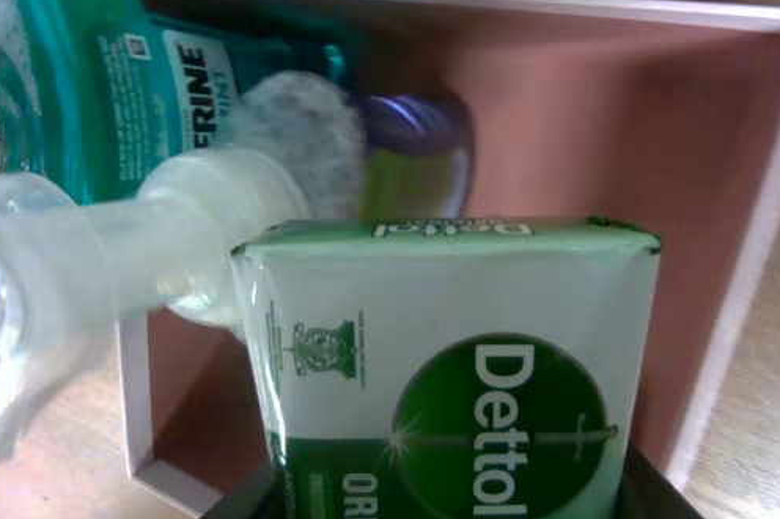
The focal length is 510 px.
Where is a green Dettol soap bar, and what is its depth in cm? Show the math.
Pixel: (445, 332)
Edge pixels: (258, 388), (636, 388)
Size in the image = 636 − 258 = 378 px
Real size ≈ 5.1 cm
Depth = focal length × real size ÷ size in the image = 510 × 5.1 ÷ 378 = 6.9 cm
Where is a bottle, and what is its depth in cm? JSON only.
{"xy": [90, 87], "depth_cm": 11.9}
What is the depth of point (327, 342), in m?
0.07
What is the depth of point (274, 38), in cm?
19.1
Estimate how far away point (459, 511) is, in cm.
7.0
